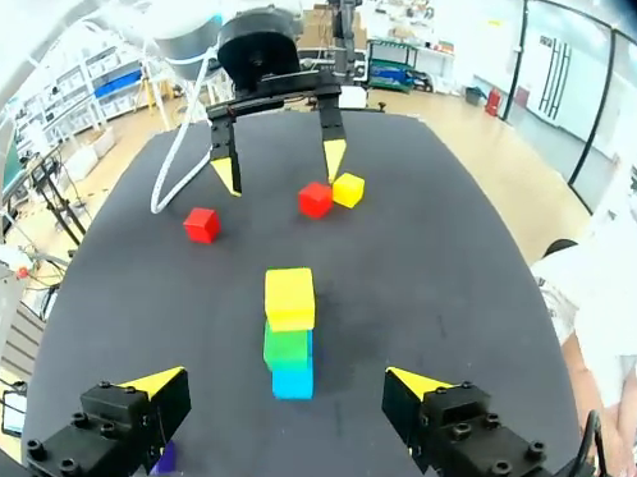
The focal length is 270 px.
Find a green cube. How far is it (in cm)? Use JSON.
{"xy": [285, 351], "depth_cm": 17.4}
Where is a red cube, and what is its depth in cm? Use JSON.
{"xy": [201, 225], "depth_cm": 29.5}
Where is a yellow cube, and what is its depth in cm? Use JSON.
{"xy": [348, 187], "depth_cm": 32.5}
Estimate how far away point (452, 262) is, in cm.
28.3
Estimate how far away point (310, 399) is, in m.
0.210
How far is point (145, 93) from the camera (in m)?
3.057
